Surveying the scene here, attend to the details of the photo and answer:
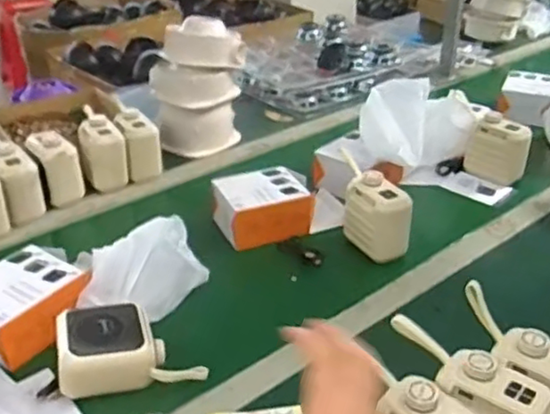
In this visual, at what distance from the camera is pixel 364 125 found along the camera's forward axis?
0.995 meters

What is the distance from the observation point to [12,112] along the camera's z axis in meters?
1.171

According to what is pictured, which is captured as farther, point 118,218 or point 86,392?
point 118,218

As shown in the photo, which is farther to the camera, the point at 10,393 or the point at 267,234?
the point at 267,234

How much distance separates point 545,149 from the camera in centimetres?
112.8

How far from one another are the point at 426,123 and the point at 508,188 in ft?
0.527

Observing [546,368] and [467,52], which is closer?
[546,368]

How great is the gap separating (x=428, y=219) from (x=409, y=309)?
1.034 ft

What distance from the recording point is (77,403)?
24.52 inches

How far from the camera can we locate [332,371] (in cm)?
41.2

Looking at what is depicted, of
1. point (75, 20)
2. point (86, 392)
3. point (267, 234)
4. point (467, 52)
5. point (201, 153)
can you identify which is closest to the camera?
point (86, 392)

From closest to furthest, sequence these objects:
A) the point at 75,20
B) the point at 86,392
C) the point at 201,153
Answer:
the point at 86,392 < the point at 201,153 < the point at 75,20

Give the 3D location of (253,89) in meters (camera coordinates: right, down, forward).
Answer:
(-0.046, -0.251, 1.362)

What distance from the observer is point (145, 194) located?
1004mm

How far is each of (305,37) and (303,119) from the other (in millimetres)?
413

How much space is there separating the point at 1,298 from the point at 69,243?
0.279 m

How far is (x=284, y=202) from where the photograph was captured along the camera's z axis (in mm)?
842

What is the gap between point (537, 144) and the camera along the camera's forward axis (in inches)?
44.59

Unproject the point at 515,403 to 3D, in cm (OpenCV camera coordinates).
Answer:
(18.7, 15.3, 50.0)

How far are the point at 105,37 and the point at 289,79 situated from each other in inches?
37.71

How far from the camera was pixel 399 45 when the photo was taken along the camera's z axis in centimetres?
150.0

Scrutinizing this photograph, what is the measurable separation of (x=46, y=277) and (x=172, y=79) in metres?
0.488

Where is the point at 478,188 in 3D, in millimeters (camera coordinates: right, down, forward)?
(319, -29, 1007)
